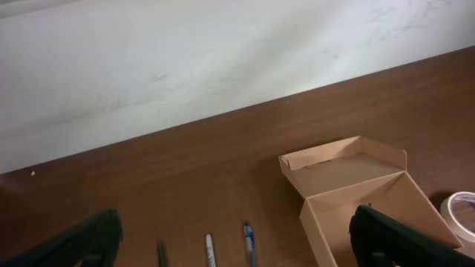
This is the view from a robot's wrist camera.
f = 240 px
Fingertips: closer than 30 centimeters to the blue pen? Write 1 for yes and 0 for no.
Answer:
0
